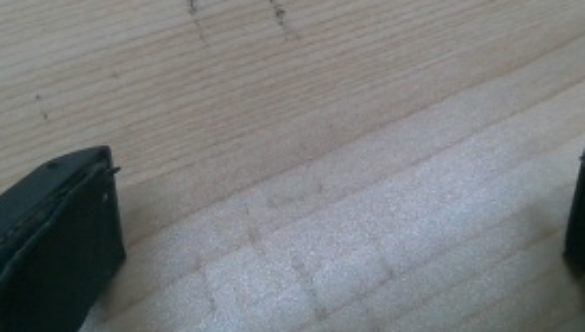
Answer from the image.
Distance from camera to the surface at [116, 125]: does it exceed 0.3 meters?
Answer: no
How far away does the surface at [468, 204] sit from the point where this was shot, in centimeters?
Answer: approx. 10.0 centimeters
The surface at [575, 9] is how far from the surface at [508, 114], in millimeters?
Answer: approx. 40 millimeters
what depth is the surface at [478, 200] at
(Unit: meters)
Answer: approx. 0.101 meters
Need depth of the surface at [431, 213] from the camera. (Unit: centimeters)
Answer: approx. 10.0 centimeters
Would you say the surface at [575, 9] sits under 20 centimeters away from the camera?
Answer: yes
